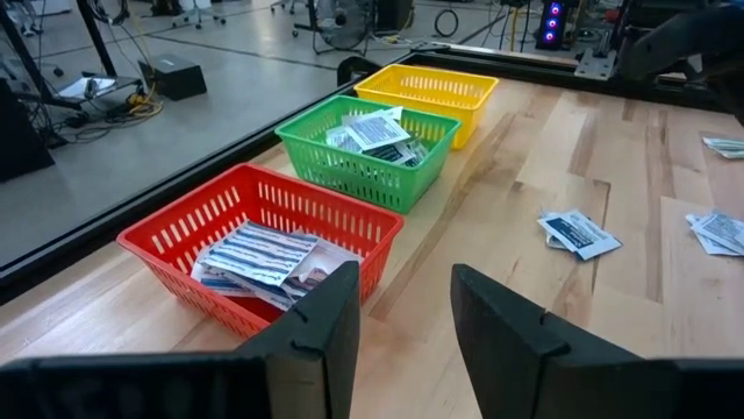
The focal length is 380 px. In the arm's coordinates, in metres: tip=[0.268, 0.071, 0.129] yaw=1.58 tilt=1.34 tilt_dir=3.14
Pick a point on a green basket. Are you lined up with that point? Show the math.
Green basket: pixel (386, 184)
Going straight down, the gripper lands: below the image
Gap right in the image: about 0.003 m
Gap up in the image: about 0.207 m
Image right, in the arm's axes = (cos(yaw), sin(yaw)) = (cos(1.58), sin(1.58)) = (-0.009, 1.000)
Image up, in the arm's axes = (-sin(yaw), cos(yaw)) = (-1.000, -0.009)
Move = gap right * image right + gap up * image up = 0.003 * (-0.009, 1.000) + 0.207 * (-1.000, -0.009) = (-0.207, 0.001) m
Target = tip + move = (0.268, 0.071) + (-0.207, 0.001) = (0.061, 0.072) m
Length of the move = sqrt((-0.207)^2 + 0.001^2) = 0.207 m
Lined up (within 0.02 m)? 0.207 >= 0.02, so no
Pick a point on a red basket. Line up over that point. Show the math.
Red basket: pixel (251, 193)
Going straight down, the gripper lands: below the image
Gap right in the image: about -0.109 m
Gap up in the image: about 0.187 m
Image right, in the arm's axes = (cos(yaw), sin(yaw)) = (cos(1.58), sin(1.58)) = (-0.009, 1.000)
Image up, in the arm's axes = (-sin(yaw), cos(yaw)) = (-1.000, -0.009)
Move = gap right * image right + gap up * image up = -0.109 * (-0.009, 1.000) + 0.187 * (-1.000, -0.009) = (-0.186, -0.111) m
Target = tip + move = (0.268, 0.071) + (-0.186, -0.111) = (0.082, -0.040) m
Length of the move = sqrt((-0.186)^2 + (-0.111)^2) = 0.217 m
Lined up to begin with (within 0.02 m)? 0.217 >= 0.02, so no
